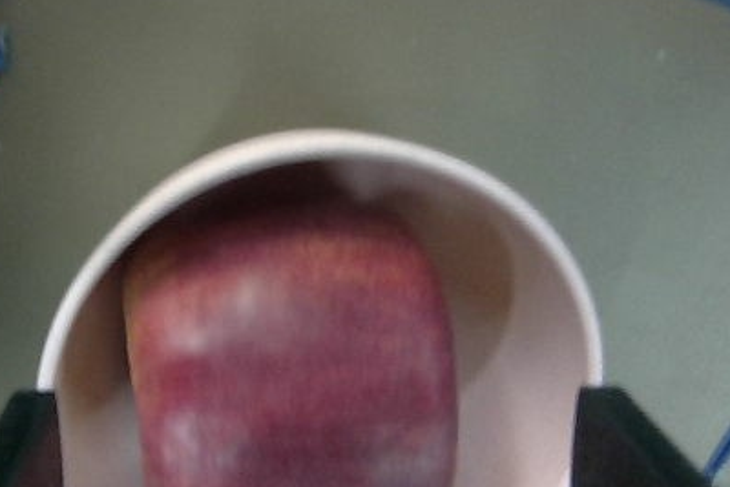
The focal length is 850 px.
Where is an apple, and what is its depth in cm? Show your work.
Location: (287, 329)
Opposite edges: (133, 393), (453, 361)
Apparent size = √((453 - 133)² + (393 - 361)²) = 322 px
Actual size ≈ 6.3 cm
Distance from the camera = focal length · actual size / apparent size = 850 · 6.3 / 322 = 16.6 cm
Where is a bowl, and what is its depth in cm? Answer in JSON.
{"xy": [515, 287], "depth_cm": 19.3}
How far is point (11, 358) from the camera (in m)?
0.227
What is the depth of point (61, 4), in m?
0.196
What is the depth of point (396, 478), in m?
0.167
